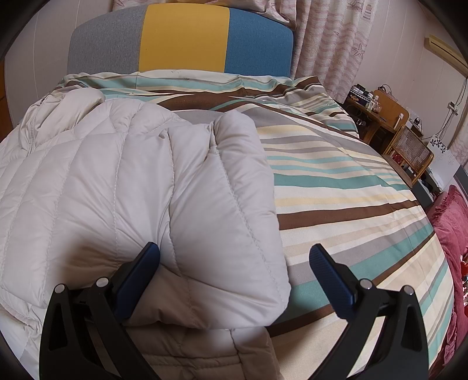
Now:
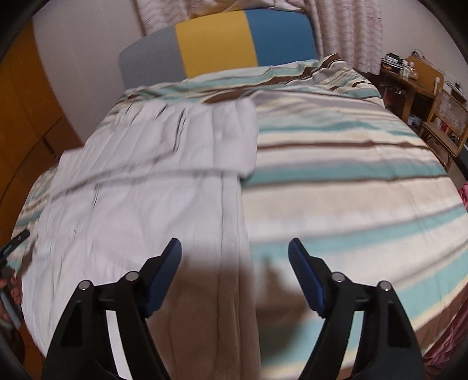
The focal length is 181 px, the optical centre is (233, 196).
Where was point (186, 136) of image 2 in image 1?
[125, 179]
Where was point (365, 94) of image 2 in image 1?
[344, 126]
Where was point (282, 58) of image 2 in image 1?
[253, 69]
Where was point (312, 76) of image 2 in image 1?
[285, 95]
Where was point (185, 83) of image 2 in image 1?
[134, 77]
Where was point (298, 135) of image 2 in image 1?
[319, 193]
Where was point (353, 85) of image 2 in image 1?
[331, 115]
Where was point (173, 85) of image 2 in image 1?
[120, 76]
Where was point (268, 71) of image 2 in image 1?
[235, 80]
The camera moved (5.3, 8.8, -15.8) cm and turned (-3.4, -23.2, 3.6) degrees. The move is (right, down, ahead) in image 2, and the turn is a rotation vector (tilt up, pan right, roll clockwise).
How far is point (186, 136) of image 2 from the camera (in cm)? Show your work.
Same point in image 1: (125, 179)
Lens distortion: too large to triangulate
Depth ~ 29.4 cm
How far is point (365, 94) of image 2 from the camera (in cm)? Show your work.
Same point in image 1: (344, 126)
Lens distortion: too large to triangulate
Depth ~ 49.1 cm
